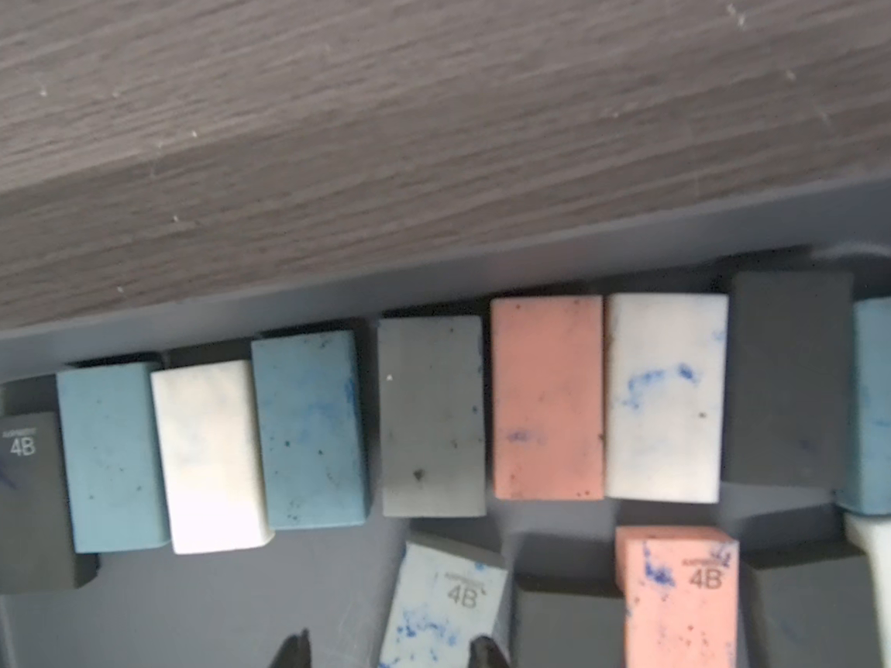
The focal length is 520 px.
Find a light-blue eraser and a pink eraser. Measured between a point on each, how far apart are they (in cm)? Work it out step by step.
Light-blue eraser: pixel (111, 451), depth: about 13.1 cm
Pink eraser: pixel (545, 332), depth: about 11.9 cm
Gap in the image plane: about 10.9 cm
Depth gap = 13.1 - 11.9 = 1.2 cm
Straight-line distance = sqrt(gap in the image plane^2 + depth gap^2) = sqrt(10.9^2 + 1.2^2) = 11.0 cm
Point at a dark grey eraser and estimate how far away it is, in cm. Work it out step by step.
Pixel: (789, 377)
Opposite edges: (727, 375), (851, 380)
Size in pixels = sqrt((851 - 727)^2 + (380 - 375)^2) = 124 px
Actual size: about 2.6 cm
Depth = focal length * actual size / size in pixels = 520 * 2.6 / 124 = 10.9 cm
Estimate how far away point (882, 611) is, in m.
0.117
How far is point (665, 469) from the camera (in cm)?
11.8
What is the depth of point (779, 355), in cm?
11.4
